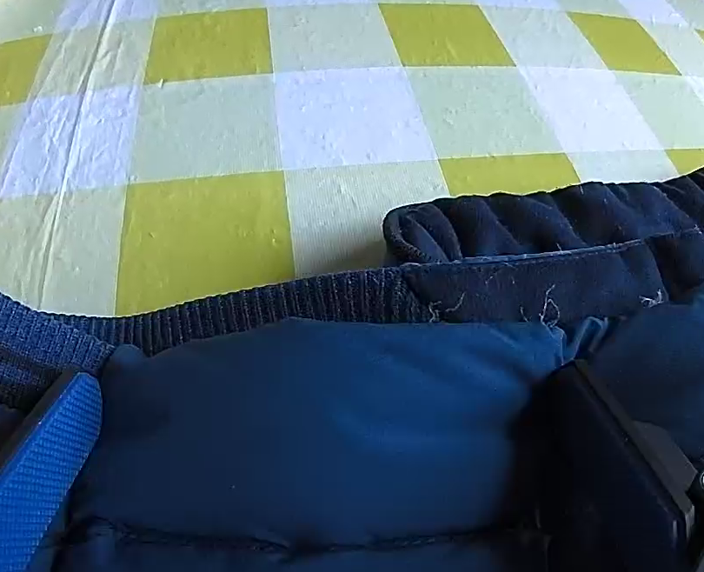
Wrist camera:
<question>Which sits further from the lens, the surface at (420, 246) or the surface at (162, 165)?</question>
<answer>The surface at (162, 165) is further away.</answer>
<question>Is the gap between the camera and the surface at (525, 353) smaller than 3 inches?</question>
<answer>no</answer>
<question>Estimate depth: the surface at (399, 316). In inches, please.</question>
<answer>Its depth is about 4.9 inches.</answer>
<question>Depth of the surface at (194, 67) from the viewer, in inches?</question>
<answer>8.2 inches or so.</answer>
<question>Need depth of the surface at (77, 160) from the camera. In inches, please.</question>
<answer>Close to 6.9 inches.</answer>
